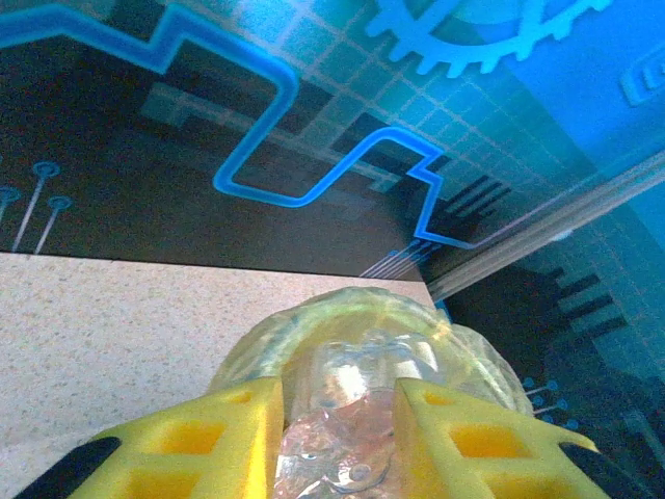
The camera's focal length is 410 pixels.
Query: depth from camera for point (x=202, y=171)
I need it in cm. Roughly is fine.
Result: About 38 centimetres.
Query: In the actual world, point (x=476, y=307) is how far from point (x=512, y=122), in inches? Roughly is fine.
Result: About 21 inches.
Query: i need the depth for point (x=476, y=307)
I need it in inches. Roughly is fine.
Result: About 36 inches.
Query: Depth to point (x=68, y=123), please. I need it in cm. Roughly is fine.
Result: About 29 centimetres.
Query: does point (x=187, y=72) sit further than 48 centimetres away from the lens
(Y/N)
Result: N.
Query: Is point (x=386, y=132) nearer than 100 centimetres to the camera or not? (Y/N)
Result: Y.
